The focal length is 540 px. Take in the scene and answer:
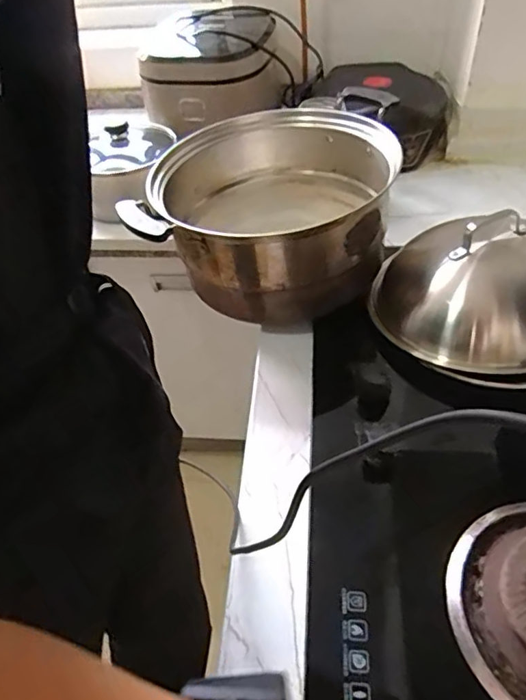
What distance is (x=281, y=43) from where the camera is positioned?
116.2 centimetres

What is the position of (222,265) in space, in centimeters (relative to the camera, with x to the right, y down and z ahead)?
(-5.2, -10.9, 69.6)

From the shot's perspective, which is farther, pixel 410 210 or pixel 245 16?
pixel 245 16

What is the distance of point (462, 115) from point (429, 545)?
844 mm

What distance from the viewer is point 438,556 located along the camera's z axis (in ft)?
3.276

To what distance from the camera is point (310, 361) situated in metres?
0.721

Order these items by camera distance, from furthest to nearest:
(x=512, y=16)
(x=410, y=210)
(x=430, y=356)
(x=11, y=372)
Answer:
(x=512, y=16) → (x=410, y=210) → (x=430, y=356) → (x=11, y=372)

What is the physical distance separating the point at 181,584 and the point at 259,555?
226 mm

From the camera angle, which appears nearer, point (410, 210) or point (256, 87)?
point (410, 210)

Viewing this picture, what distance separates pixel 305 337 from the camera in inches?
29.63

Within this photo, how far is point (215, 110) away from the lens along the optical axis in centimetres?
102.2

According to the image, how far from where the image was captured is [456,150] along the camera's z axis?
3.589 feet

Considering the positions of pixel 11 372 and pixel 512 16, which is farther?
pixel 512 16

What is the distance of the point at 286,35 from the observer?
45.35 inches

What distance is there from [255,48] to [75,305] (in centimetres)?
79.6

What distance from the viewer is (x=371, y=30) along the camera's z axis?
1.248 m

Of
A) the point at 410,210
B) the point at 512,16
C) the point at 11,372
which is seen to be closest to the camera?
the point at 11,372

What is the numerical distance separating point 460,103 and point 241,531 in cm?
94.5

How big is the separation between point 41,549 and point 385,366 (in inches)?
18.07

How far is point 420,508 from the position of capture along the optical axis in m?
1.066

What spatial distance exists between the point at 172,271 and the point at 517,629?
2.760 feet

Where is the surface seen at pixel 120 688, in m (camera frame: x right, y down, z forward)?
(-0.077, 0.183, 0.298)

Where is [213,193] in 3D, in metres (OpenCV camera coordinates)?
(-0.084, -0.265, 0.911)
